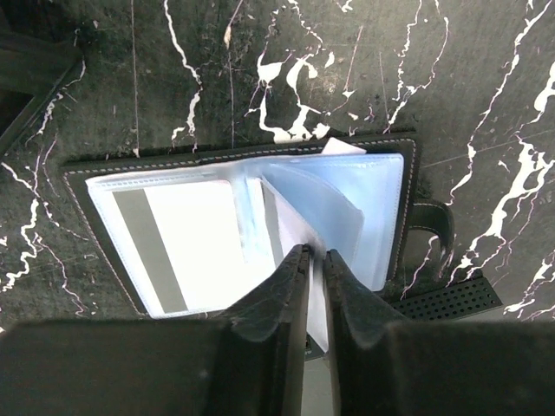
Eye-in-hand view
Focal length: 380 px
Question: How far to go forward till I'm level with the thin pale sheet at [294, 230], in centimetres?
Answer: 1.3

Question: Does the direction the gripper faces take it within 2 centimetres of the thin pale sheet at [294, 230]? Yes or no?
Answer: yes

